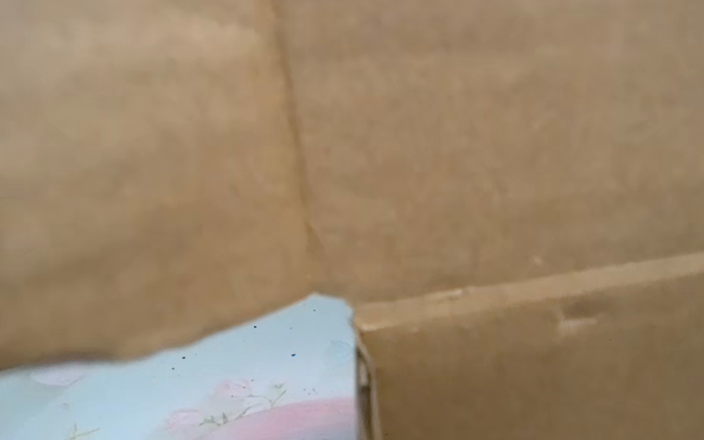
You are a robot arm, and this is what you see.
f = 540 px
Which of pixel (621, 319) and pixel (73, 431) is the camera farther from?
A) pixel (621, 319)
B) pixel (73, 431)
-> B
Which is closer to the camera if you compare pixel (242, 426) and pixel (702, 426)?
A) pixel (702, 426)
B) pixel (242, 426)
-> A
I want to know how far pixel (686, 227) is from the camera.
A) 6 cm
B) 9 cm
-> B
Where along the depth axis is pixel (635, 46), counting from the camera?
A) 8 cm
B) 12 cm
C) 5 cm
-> A
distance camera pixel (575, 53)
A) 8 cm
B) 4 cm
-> A
